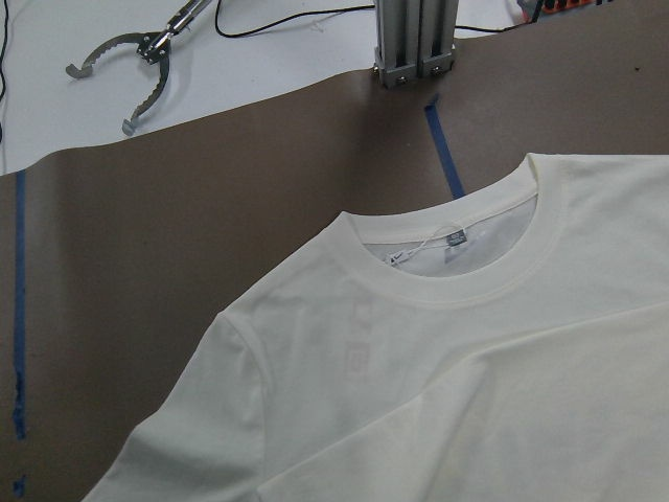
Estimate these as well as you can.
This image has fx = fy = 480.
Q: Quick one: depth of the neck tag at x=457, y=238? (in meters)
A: 0.396 m
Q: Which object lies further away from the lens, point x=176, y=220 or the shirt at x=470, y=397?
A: point x=176, y=220
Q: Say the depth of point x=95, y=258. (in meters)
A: 0.436 m
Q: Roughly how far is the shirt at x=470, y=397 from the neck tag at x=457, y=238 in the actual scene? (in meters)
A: 0.125 m
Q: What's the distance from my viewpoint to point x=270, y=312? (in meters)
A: 0.396 m
